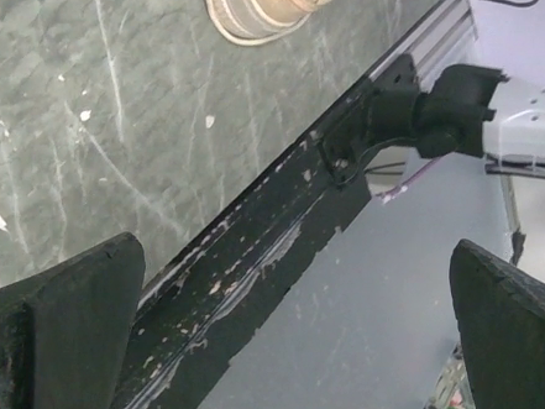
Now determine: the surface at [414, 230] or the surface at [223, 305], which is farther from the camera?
The surface at [414, 230].
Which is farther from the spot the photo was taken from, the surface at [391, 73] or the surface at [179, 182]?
The surface at [391, 73].
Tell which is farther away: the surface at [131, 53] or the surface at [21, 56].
The surface at [131, 53].
